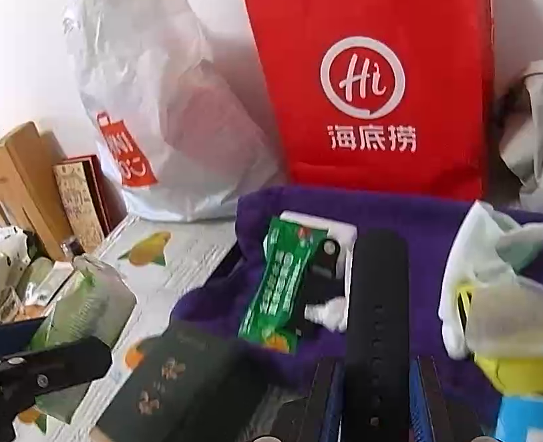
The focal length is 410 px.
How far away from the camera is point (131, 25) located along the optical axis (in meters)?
0.374

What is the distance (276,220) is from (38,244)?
1034mm

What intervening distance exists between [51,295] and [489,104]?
35.69 inches

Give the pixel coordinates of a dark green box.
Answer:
[174,398]

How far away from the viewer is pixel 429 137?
0.374 metres

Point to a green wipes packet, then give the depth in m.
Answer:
(278, 287), 0.361 m

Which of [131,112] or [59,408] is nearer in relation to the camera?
[59,408]

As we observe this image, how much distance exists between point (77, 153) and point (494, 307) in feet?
3.074

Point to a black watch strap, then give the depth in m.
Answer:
[375,378], 0.115 m

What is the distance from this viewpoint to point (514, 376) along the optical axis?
7.39 inches

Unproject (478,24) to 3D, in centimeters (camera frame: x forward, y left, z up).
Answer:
(29.2, -16.4, 17.5)

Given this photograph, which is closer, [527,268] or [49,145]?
[527,268]

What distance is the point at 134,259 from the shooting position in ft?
1.697

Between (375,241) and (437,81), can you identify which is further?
(437,81)

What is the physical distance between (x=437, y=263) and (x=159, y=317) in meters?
0.289

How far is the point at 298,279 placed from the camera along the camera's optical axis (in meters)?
0.356

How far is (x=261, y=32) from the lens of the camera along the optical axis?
0.399 m

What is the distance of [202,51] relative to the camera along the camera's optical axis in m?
0.450

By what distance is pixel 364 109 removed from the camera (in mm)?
393

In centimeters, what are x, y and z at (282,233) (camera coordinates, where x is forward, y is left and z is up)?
(38.4, -1.1, -1.1)

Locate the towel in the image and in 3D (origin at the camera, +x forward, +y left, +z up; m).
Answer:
(421, 224), at (0.395, -0.151, -0.002)
